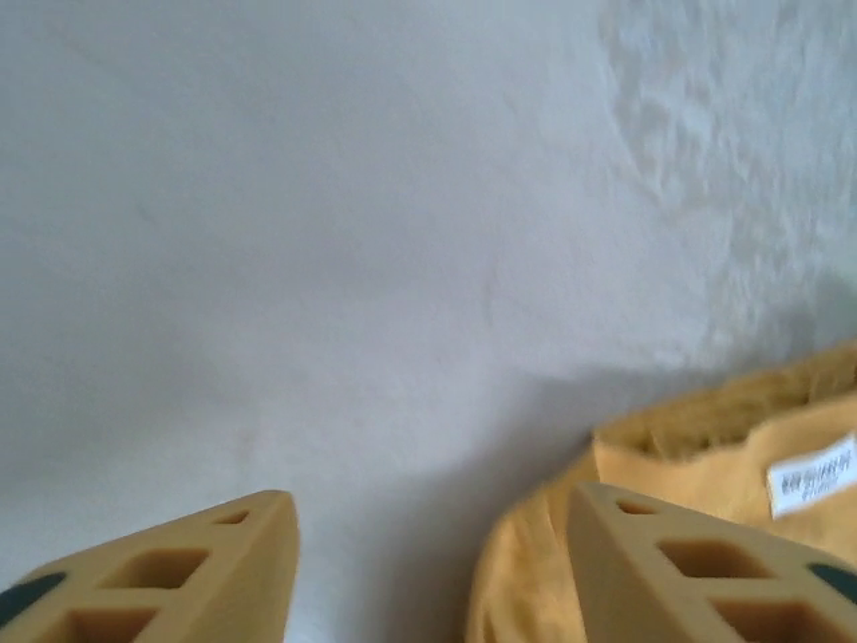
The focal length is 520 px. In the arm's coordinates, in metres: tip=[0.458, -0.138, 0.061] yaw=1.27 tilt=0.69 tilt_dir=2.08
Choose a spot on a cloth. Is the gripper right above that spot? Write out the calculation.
Cloth: pixel (670, 470)
Spot straight below the gripper: (344, 458)
Gap right in the picture ≈ 0.100 m
Gap up in the picture ≈ -0.012 m
Picture right, in the arm's axes = (cos(yaw), sin(yaw)) = (cos(1.27), sin(1.27)) = (0.296, 0.955)
Picture up, in the arm's axes = (-sin(yaw), cos(yaw)) = (-0.955, 0.296)
Move = gap right * picture right + gap up * picture up = 0.100 * (0.296, 0.955) + (-0.012) * (-0.955, 0.296) = (0.041, 0.092) m
Target = tip + move = (0.458, -0.138) + (0.041, 0.092) = (0.499, -0.046) m
Length of the move = sqrt(0.041^2 + 0.092^2) = 0.101 m
Lined up (within 0.02 m)? 0.101 >= 0.02, so no
